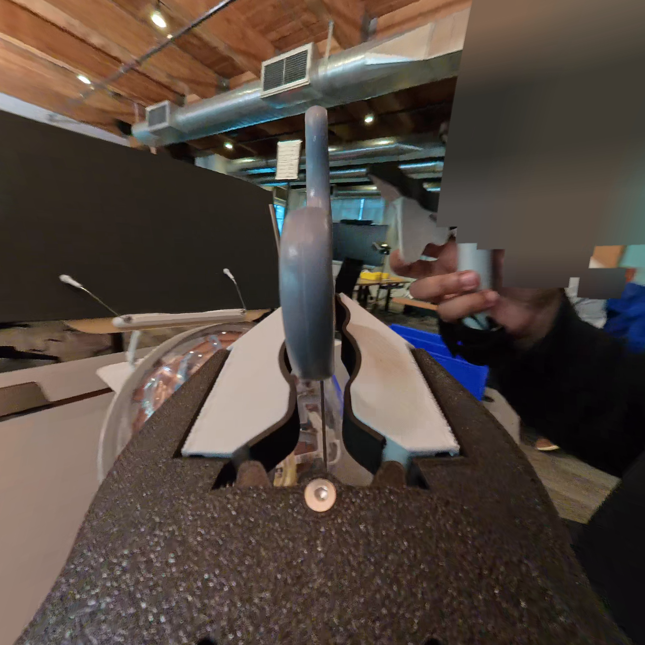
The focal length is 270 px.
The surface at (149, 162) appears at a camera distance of 0.47 meters.
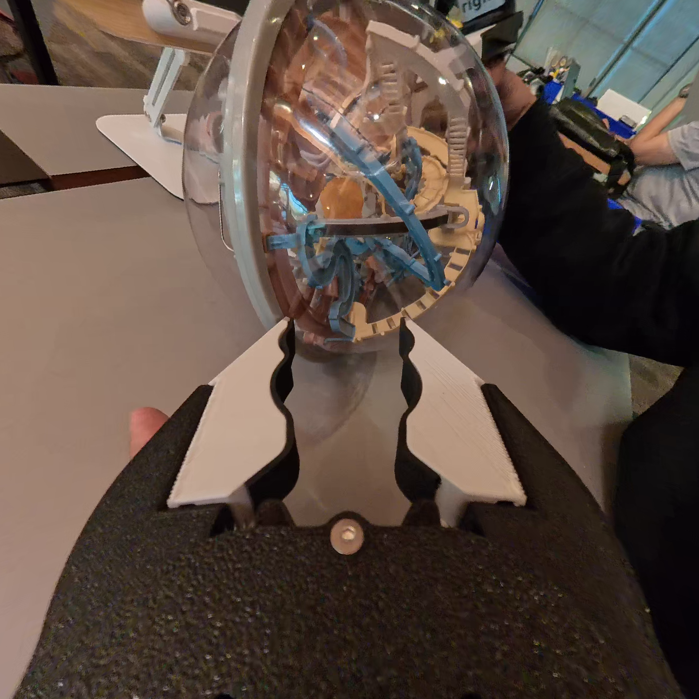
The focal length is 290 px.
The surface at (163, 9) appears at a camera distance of 0.19 meters.
